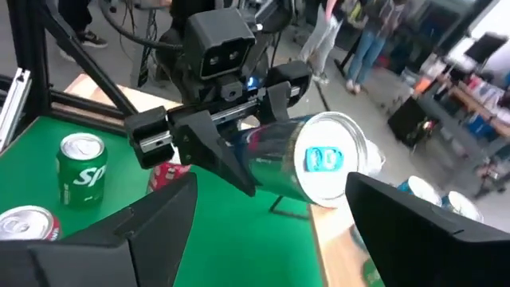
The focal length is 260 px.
<question>The slim blue-tabbed can @ (x=415, y=186) would vanish from the frame earliest under a pan in which direction, left or right?</question>
<answer>left</answer>
<question>In a per-half count of items, which half's total, left or right, does the slim blue-tabbed can @ (x=415, y=186) add to?</question>
<answer>right</answer>
<question>Which would a tape measure from the camera show a bigger reading for, the silver can @ (x=280, y=147) or the green can @ (x=82, y=155)?</question>
<answer>the green can</answer>
<question>If I drag the silver can @ (x=280, y=147) straight away from the green can @ (x=82, y=155), which way does it move in the image, left or right?</question>
<answer>right</answer>
<question>If this image were rotated 180 degrees, on which side of the green can @ (x=82, y=155) would the silver can @ (x=280, y=147) be, left or right?</question>
<answer>left</answer>
<question>Were both items moved onto the same ray from the camera without changing their distances, which would be the occluder, the slim blue-tabbed can @ (x=415, y=186) or the silver can @ (x=280, y=147)?</question>
<answer>the silver can</answer>
